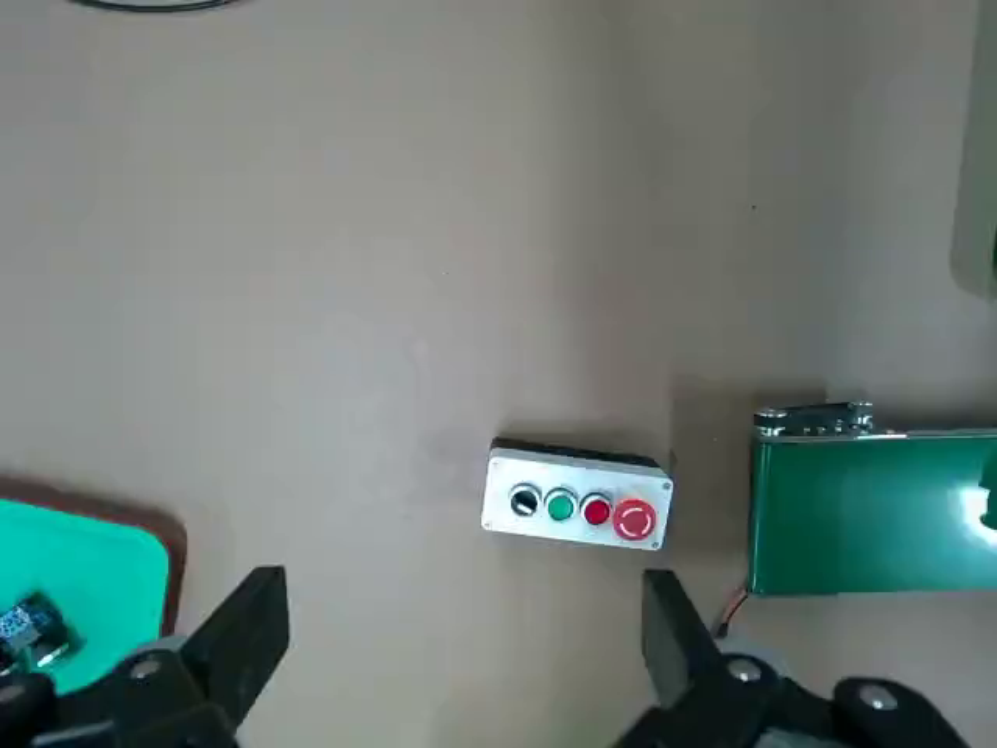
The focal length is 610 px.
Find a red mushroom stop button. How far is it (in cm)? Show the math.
Location: (634, 518)
Endpoints: (612, 519), (655, 519)
Span in pixels = 655 - 612 = 43 px
True span: about 3.8 cm
Distance = focal length * true span / span in pixels = 610 * 3.8 / 43 = 53.9 cm
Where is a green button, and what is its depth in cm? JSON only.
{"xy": [558, 505], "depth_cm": 54.6}
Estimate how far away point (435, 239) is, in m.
0.580
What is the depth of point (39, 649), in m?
0.616
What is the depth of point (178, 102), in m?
0.557
